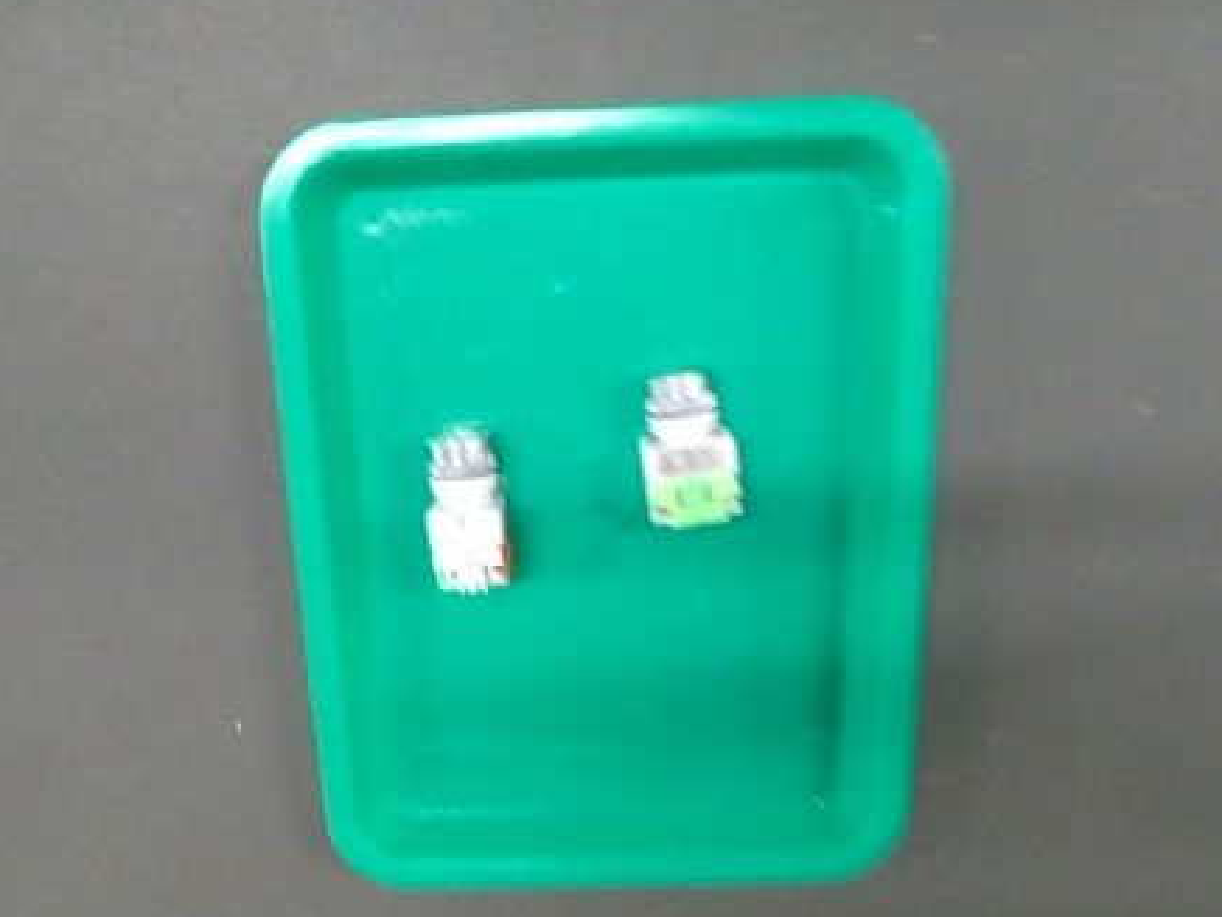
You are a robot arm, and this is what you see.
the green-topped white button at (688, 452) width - 4 centimetres.
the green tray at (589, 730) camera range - 51 centimetres.
